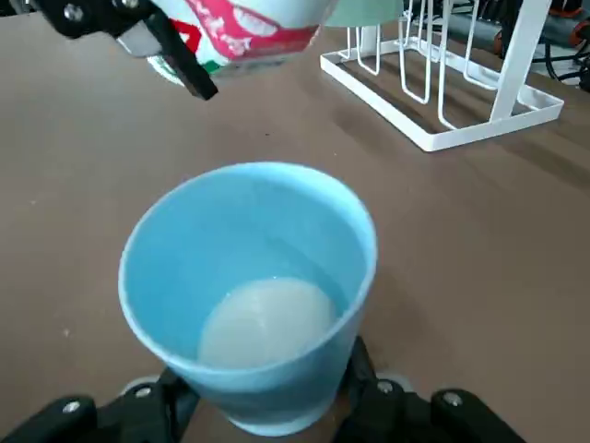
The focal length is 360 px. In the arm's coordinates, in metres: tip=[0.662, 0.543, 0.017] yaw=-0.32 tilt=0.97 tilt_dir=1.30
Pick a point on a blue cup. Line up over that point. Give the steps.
Blue cup: pixel (249, 240)
Where the gripper would land: (276, 348)
Gap right in the picture ~ -0.008 m
Gap up in the picture ~ 0.026 m
Picture right, in the arm's axes = (cos(yaw), sin(yaw)) = (cos(-0.32), sin(-0.32)) = (0.949, -0.315)
Picture up, in the arm's axes = (-sin(yaw), cos(yaw)) = (0.315, 0.949)
Move = gap right * picture right + gap up * picture up = -0.008 * (0.949, -0.315) + 0.026 * (0.315, 0.949) = (0.001, 0.027) m
New position = tip + move = (0.662, 0.543) + (0.001, 0.027) = (0.663, 0.570) m
Distance to move = sqrt(0.001**2 + 0.027**2) = 0.027 m
Lined up to begin with (within 0.02 m)? 0.027 >= 0.02, so no
